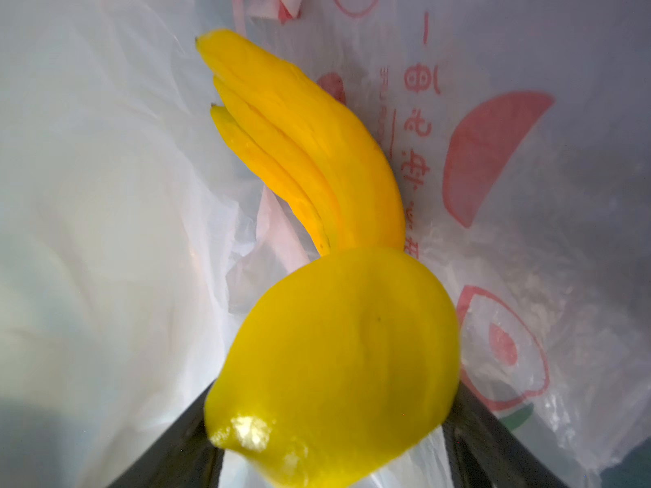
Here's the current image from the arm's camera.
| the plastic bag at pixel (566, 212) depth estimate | 9.3 cm |
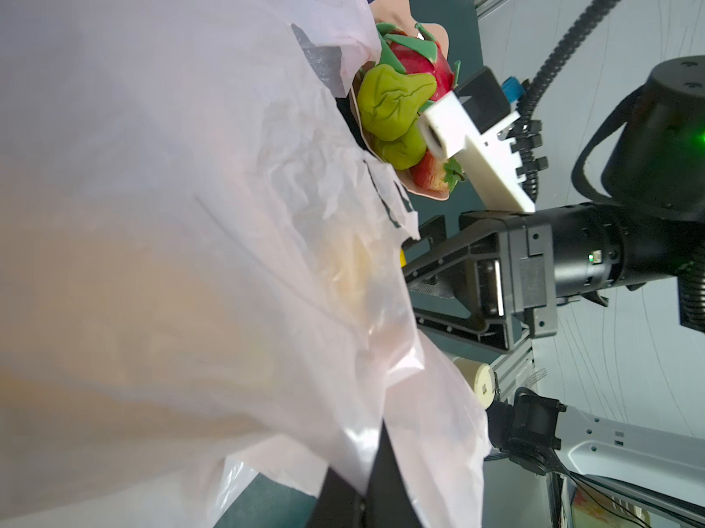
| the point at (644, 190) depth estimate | 15.2 cm |
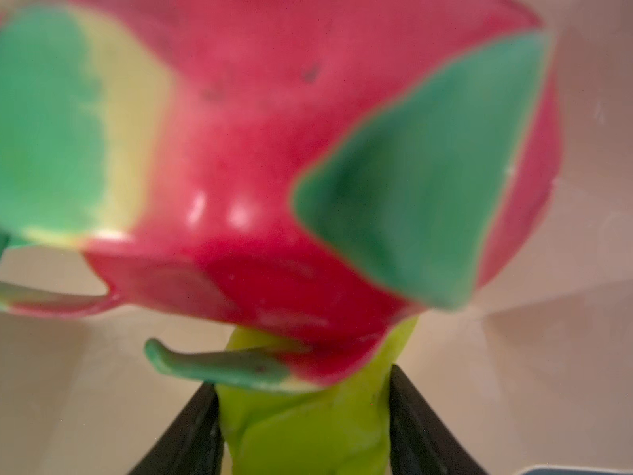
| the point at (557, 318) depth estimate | 10.5 cm |
